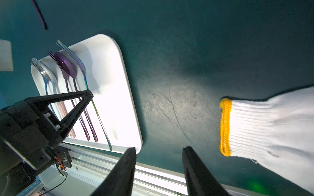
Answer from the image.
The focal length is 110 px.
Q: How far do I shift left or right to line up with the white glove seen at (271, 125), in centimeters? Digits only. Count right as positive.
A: +13.2
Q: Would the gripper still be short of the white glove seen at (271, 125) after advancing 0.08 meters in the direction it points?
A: no
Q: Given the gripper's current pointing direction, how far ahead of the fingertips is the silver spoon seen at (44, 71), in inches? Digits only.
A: 7.8
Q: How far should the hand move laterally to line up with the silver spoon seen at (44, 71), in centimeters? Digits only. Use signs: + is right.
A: -27.8
